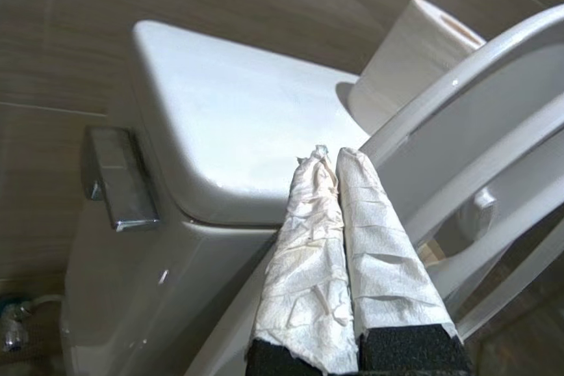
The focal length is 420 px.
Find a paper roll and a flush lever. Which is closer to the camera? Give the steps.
Paper roll: at (410, 58), depth ≈ 31.8 cm
Flush lever: at (114, 176), depth ≈ 24.6 cm
Depths: 24.6 < 31.8
Closer: flush lever
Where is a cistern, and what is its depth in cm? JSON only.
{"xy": [228, 118], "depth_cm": 26.9}
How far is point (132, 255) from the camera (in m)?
0.283
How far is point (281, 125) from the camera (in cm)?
29.7
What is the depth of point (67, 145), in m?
0.461
